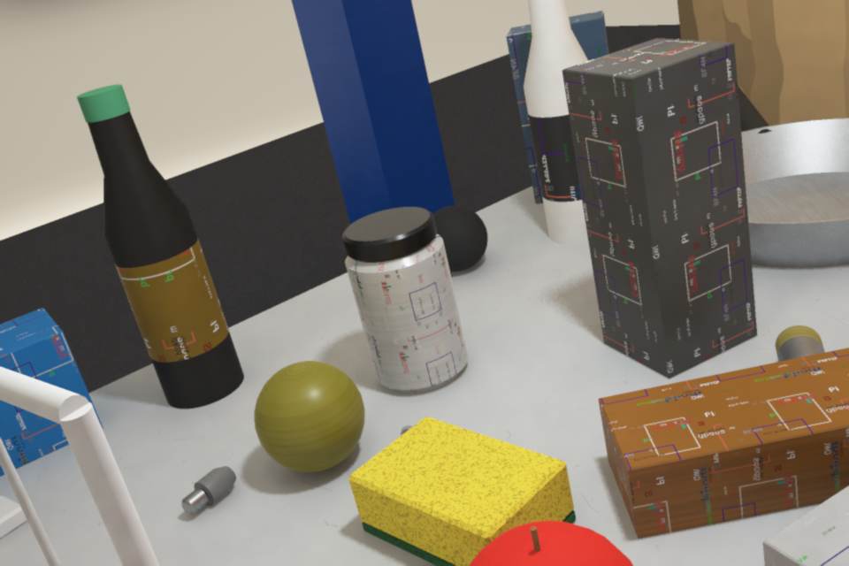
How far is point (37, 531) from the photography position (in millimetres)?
284

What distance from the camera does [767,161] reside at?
82.2cm

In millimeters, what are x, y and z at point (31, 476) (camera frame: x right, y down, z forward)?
(-271, 133, 625)

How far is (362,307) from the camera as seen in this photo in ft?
1.966

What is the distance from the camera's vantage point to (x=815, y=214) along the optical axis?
730mm

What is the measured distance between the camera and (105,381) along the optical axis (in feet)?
9.228

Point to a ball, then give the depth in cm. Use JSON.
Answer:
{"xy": [461, 236], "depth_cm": 75.7}

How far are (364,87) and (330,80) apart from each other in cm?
17.8

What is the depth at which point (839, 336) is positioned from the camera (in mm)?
567

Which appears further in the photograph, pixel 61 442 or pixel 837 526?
pixel 61 442

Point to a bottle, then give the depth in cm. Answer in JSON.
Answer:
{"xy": [160, 262], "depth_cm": 62.1}

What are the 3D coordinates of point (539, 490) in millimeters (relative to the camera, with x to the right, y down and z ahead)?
(55, 100, 435)

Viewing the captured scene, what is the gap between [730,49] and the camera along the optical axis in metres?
0.514

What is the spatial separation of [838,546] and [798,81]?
71.0 cm

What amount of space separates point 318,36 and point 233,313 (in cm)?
99.3

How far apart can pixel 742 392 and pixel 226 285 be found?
3031 millimetres

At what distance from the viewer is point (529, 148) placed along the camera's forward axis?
0.881 metres

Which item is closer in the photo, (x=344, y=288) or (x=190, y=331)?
(x=190, y=331)

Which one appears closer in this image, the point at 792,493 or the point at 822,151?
the point at 792,493
